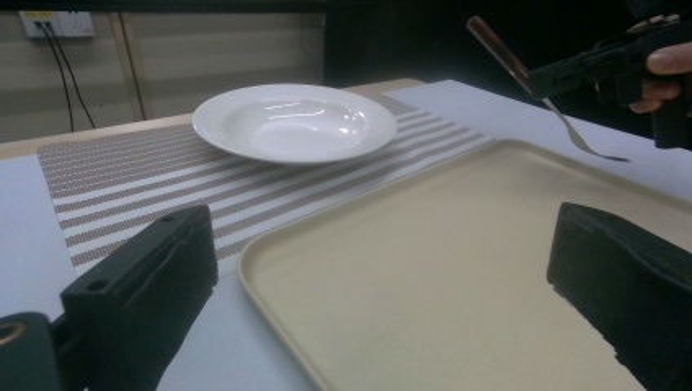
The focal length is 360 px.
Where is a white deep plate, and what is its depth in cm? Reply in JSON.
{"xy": [294, 124], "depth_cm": 42.4}
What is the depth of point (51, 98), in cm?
114.2
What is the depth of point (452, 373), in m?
0.18
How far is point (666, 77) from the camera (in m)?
0.29
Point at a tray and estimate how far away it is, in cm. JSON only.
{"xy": [407, 300], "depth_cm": 22.1}
